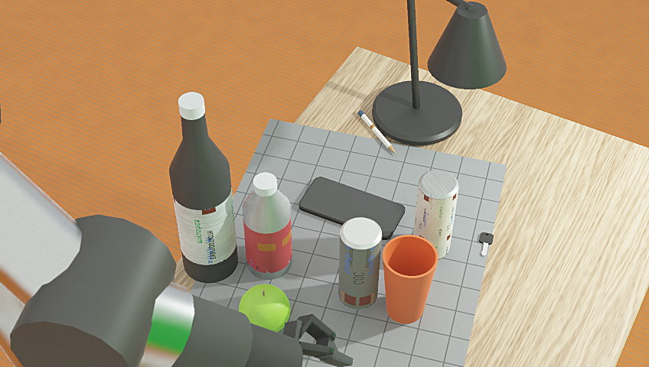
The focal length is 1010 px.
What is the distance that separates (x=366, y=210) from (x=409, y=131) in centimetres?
17.2

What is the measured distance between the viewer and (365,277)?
1.298 meters

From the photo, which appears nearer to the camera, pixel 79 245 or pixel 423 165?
pixel 79 245

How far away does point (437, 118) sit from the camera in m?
1.581

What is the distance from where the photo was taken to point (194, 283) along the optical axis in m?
1.380

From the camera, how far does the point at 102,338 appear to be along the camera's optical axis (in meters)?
0.763

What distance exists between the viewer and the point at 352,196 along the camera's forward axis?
148.0 centimetres

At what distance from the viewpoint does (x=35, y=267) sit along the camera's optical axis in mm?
796

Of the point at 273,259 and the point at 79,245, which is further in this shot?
the point at 273,259

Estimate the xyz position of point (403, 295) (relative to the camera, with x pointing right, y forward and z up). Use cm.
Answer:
(10.0, 128.1, -14.2)

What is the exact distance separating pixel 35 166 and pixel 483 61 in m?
1.587

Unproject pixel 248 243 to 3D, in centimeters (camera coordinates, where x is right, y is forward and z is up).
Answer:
(-10.2, 134.7, -8.0)

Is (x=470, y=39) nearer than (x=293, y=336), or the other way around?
(x=293, y=336)

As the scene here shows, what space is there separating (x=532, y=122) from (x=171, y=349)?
925 millimetres

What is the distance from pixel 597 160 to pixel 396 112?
12.45 inches

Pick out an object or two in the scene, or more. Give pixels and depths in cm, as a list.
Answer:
- bottle (203, 198): 125.6 cm
- pencil (376, 131): 157.6 cm
- phone (350, 205): 146.8 cm

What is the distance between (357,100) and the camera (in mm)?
1636

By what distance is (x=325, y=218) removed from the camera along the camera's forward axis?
1.457 meters
